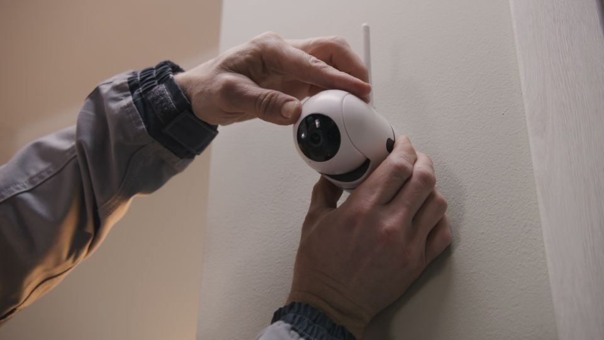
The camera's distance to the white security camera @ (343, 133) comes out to twenty-two inches.
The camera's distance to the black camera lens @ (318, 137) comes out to twenty-two inches.
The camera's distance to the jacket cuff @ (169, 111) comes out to twenty-eight inches.
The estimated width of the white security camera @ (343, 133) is four inches.
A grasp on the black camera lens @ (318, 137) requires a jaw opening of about two inches.
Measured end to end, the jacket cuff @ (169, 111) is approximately five inches.
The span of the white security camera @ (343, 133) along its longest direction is six inches.
